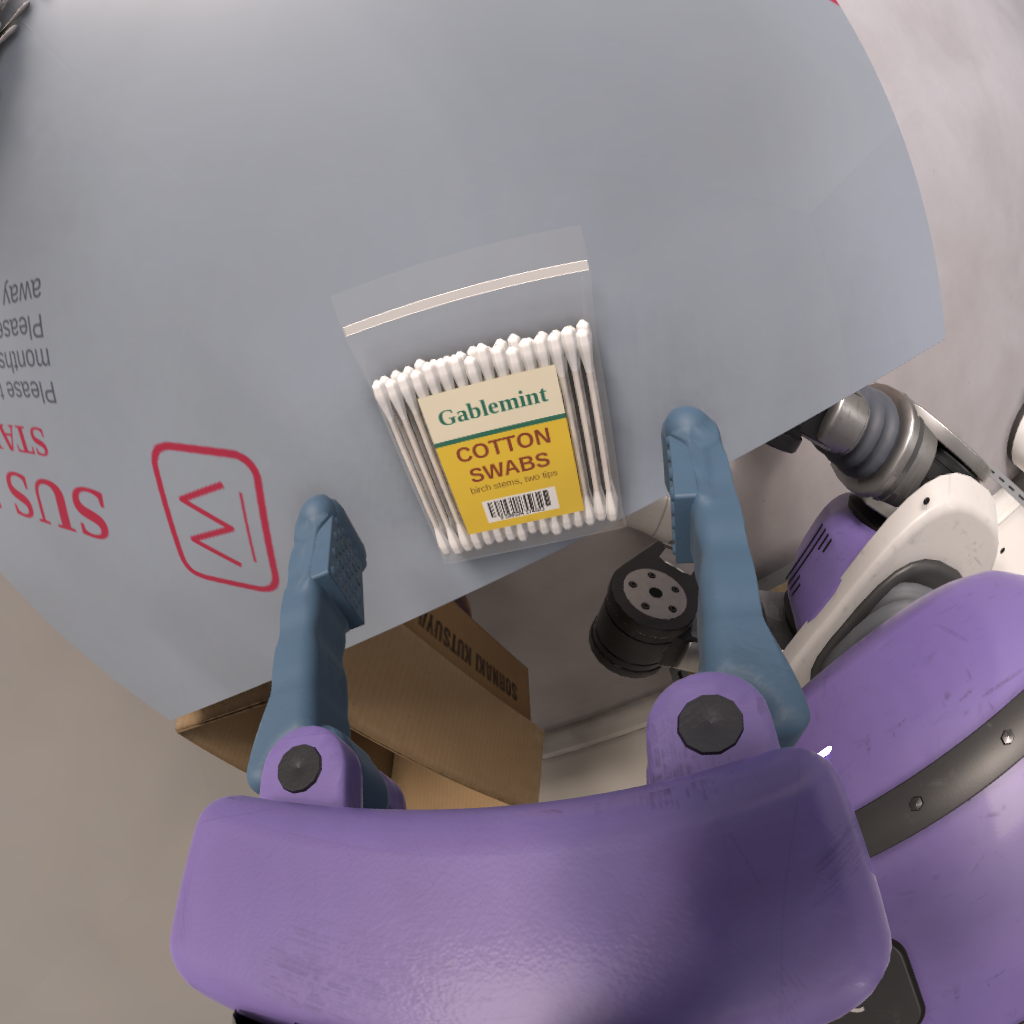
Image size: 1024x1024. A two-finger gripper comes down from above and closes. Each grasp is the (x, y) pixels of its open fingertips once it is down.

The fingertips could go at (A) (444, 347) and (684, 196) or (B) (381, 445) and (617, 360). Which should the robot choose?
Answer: B

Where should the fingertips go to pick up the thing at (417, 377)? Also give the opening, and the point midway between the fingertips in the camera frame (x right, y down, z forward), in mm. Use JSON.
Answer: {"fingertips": [[385, 473], [629, 416]], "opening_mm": 90, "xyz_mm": [-3, -24, 152]}

